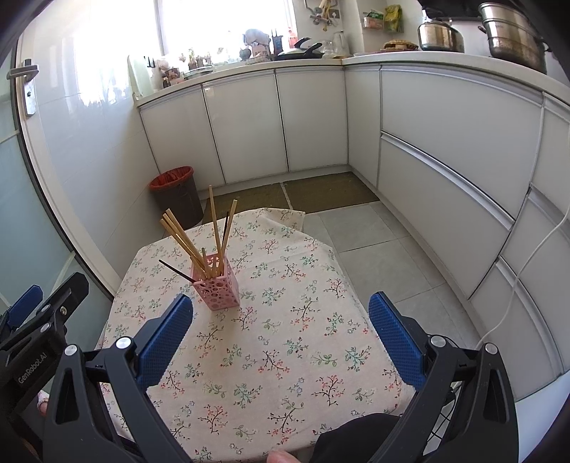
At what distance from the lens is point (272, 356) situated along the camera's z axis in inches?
13.87

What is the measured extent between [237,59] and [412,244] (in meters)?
1.754

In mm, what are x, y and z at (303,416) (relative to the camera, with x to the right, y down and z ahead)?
(35, 288, 259)

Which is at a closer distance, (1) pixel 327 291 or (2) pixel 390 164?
(1) pixel 327 291

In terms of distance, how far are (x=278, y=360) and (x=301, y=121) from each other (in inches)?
47.42

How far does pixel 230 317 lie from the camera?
1.402ft

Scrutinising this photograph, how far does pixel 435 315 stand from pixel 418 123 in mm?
678

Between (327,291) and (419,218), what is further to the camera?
(419,218)

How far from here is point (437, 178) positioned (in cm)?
59.3

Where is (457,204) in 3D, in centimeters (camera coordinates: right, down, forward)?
(55.5, -9.5, 51.9)

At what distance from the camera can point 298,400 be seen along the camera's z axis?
28.2cm

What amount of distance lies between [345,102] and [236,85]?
636 mm

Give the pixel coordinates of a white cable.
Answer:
[527, 263]

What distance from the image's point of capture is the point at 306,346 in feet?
1.180

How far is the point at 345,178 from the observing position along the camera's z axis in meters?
1.364

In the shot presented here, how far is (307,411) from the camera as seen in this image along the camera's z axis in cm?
26.5

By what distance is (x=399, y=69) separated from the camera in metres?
0.560

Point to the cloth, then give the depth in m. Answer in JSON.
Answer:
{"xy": [285, 338], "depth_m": 0.380}

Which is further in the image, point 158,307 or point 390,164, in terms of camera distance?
point 390,164
